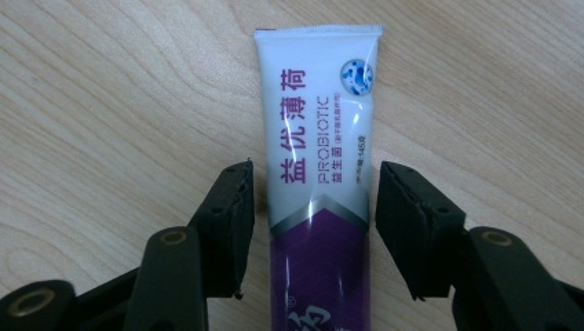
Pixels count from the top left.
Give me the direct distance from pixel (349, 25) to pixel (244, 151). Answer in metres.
0.062 m
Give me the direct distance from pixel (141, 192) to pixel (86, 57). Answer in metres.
0.057 m
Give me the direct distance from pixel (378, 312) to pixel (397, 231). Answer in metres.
0.051 m
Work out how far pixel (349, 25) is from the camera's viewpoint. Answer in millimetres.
112 mm
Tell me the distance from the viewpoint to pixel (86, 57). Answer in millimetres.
115 mm
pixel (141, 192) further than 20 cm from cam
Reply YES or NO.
NO
